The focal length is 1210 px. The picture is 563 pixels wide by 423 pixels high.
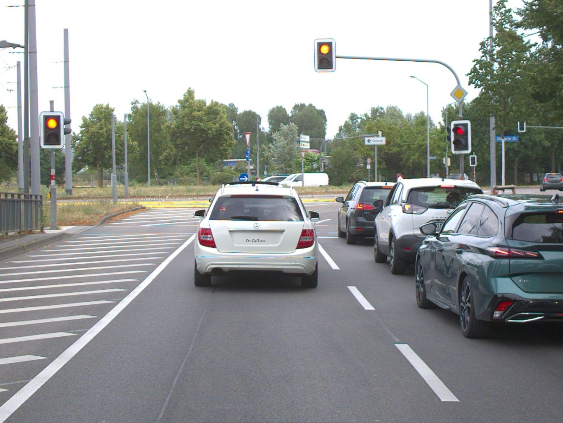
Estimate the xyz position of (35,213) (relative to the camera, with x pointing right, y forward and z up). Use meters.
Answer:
(-5.70, 27.90, -0.05)

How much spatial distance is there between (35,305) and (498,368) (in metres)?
6.35

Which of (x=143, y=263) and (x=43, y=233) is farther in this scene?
(x=43, y=233)

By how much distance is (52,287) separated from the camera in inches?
661

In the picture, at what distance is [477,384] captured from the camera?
30.9ft

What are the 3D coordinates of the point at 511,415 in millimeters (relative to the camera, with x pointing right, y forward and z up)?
(1555, 8171, -1366)

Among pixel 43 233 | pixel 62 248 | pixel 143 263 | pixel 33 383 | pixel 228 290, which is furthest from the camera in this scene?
pixel 43 233

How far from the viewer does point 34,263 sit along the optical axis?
20.9 m

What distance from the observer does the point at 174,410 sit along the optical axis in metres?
8.06

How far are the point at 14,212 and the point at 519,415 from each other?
18862 mm

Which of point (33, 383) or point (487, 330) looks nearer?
point (33, 383)

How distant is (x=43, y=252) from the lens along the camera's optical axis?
23.8 m

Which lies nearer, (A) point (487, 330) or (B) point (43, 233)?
(A) point (487, 330)

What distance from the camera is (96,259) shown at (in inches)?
876

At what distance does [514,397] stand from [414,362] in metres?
1.70

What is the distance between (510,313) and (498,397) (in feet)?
8.48

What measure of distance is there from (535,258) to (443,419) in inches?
144

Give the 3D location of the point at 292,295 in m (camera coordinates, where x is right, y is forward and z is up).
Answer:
(0.14, 16.35, -1.13)

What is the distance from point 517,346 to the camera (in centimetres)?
1166

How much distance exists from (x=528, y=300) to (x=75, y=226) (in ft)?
79.0

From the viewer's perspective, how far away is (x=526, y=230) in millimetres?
11466

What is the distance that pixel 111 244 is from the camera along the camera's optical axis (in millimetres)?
26691

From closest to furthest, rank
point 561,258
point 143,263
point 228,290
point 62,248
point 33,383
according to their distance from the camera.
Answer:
point 33,383, point 561,258, point 228,290, point 143,263, point 62,248
